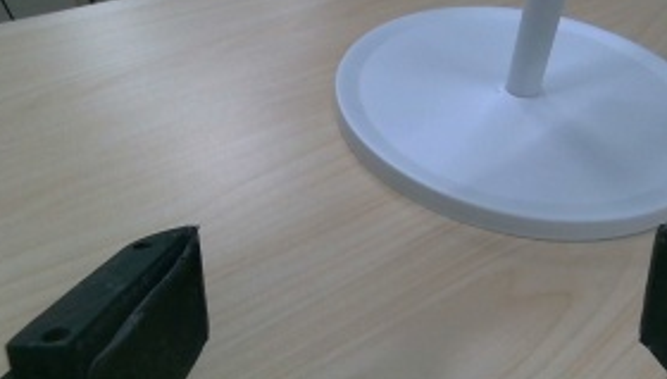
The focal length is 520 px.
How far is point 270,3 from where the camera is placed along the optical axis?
395 mm

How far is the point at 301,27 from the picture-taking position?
36.8cm

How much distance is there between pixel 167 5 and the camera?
39.0 cm

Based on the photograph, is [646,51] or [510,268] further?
[646,51]

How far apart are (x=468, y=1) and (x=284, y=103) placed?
0.649 ft

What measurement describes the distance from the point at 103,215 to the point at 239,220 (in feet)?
0.192

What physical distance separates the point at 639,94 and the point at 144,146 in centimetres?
27.2

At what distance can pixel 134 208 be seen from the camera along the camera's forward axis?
0.772ft

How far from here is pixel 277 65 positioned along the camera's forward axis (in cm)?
32.7

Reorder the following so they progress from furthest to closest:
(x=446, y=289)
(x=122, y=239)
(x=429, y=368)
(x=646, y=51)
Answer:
(x=646, y=51)
(x=122, y=239)
(x=446, y=289)
(x=429, y=368)

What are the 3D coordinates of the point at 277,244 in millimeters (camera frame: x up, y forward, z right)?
(-23, 220, -23)

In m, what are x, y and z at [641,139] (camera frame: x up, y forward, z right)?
(0.026, 0.254, 0.158)

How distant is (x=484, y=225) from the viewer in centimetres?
22.2

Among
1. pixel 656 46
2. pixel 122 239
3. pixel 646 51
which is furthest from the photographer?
pixel 656 46

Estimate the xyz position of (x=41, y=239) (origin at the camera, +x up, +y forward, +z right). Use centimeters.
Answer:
(-2.1, 22.2, -12.0)

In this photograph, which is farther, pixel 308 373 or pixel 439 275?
pixel 439 275

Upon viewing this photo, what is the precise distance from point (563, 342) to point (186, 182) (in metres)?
0.177

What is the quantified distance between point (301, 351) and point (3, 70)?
0.860 ft

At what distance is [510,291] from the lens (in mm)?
199

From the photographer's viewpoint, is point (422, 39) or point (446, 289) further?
point (422, 39)

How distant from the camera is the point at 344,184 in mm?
246

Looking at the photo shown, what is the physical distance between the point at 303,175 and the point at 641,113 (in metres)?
0.186

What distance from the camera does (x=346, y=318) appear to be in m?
0.192
